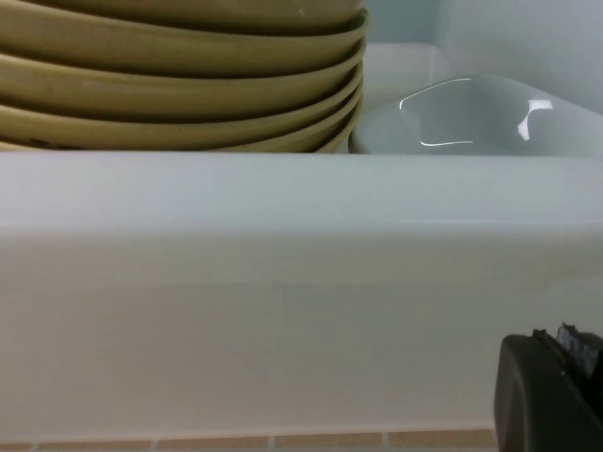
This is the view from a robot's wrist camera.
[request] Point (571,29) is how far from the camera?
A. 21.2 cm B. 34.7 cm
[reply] B.
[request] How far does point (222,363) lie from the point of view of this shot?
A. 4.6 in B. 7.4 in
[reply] B.
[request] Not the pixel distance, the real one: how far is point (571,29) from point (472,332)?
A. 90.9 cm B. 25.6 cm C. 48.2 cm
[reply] B.
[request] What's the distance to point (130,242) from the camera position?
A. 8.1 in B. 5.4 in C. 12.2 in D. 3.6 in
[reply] B.
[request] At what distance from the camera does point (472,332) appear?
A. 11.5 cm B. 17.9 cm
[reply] B.
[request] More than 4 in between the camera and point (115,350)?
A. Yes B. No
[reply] A.
